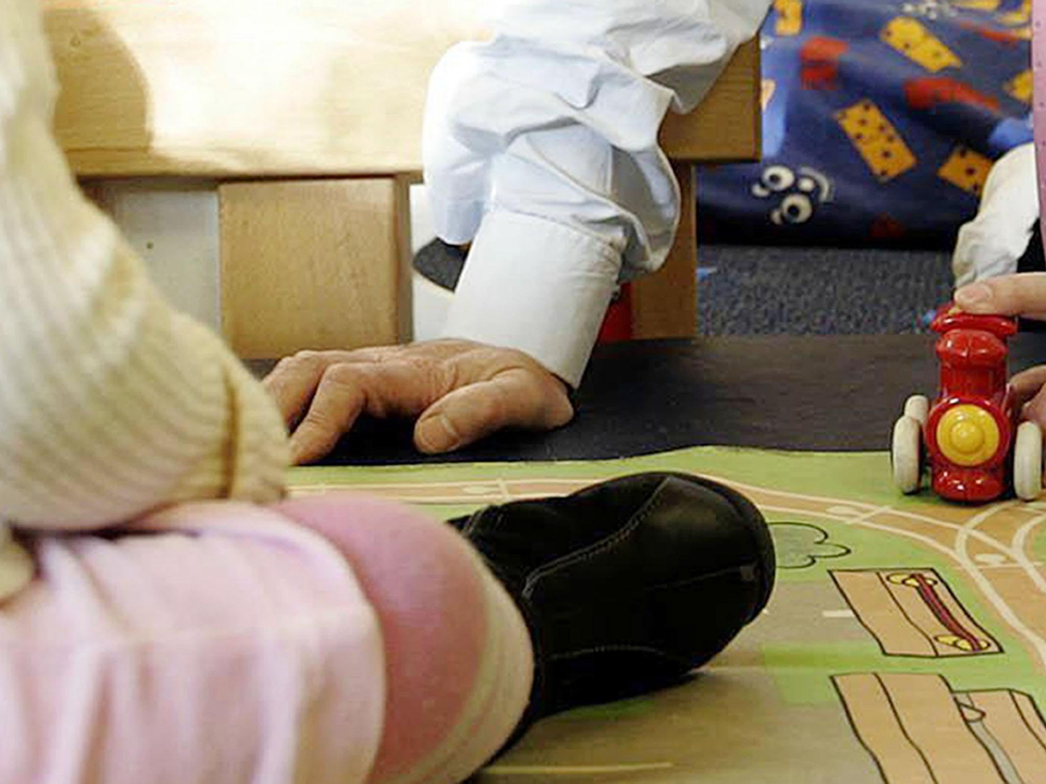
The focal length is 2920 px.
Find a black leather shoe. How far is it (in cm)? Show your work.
Position in the image: (627, 582)
Edge pixels: (519, 603), (773, 551)
Apparent size = sqrt((773 - 519)^2 + (603 - 551)^2) = 259 px
Physical size: about 11.0 cm
Depth = focal length * physical size / apparent size = 2920 * 11.0 / 259 = 124.0 cm
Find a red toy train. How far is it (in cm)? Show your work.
Position in the image: (970, 419)
Edge pixels: (967, 499), (970, 315)
Apparent size = sqrt((970 - 967)^2 + (499 - 315)^2) = 184 px
Physical size: about 9.5 cm
Depth = focal length * physical size / apparent size = 2920 * 9.5 / 184 = 150.8 cm
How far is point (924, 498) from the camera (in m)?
1.513
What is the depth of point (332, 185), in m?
1.953
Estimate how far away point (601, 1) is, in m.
1.769
